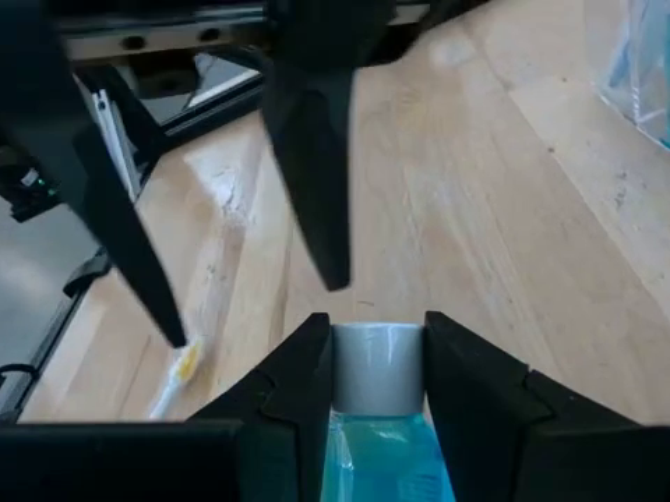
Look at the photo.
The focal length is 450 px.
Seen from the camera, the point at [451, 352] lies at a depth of 83mm.
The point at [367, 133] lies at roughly 410mm from the camera.
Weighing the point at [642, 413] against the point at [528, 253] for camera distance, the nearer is the point at [642, 413].
